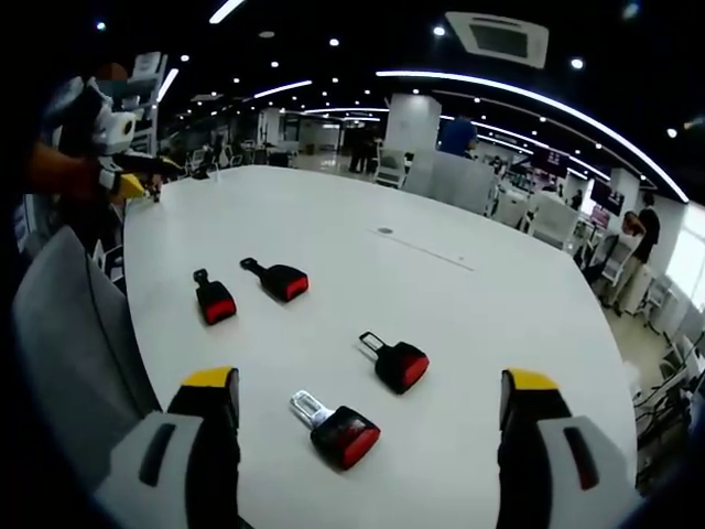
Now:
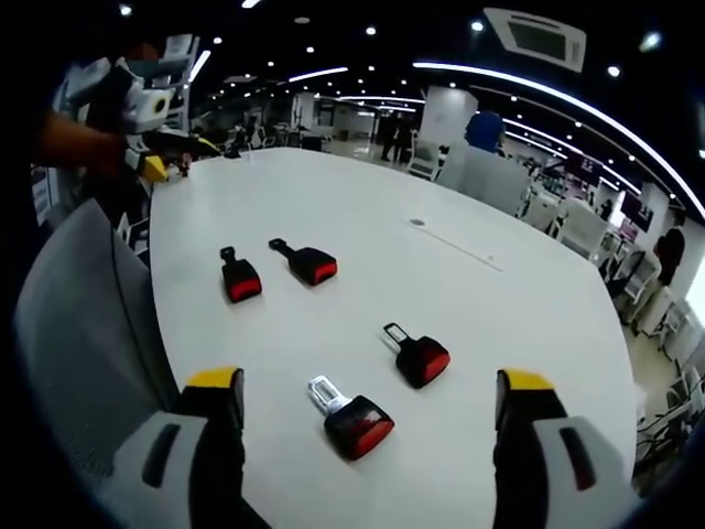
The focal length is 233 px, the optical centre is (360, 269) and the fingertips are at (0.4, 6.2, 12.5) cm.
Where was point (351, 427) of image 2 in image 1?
[336, 437]
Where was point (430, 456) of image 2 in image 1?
[421, 460]
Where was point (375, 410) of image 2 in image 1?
[358, 419]
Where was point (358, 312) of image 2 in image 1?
[332, 324]
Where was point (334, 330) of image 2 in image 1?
[310, 344]
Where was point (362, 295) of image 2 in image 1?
[336, 307]
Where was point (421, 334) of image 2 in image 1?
[397, 340]
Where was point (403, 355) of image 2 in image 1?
[381, 362]
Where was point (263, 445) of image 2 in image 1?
[253, 462]
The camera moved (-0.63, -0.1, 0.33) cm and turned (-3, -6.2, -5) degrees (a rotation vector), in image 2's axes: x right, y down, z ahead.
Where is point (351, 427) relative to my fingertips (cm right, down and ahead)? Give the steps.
In image 1: (336, 437)
Lens distortion: too large to triangulate
Estimated depth ≈ 16.0 cm
Right of the camera ≈ -0.8 cm
Down from the camera ≈ 13.0 cm
Offset = (right, down, depth) − fingertips = (-0.8, 13.0, 16.0) − (0.4, 6.2, 12.5) = (-1.2, 6.8, 3.5) cm
Between the fingers? no
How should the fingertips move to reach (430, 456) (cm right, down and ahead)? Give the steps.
In image 1: (421, 460)
Lens distortion: too large to triangulate
Estimated depth ≈ 15.9 cm
Right of the camera ≈ 6.5 cm
Down from the camera ≈ 17.6 cm
Offset = (right, down, depth) − fingertips = (6.5, 17.6, 15.9) − (0.4, 6.2, 12.5) = (6.1, 11.4, 3.4) cm
Between the fingers? no
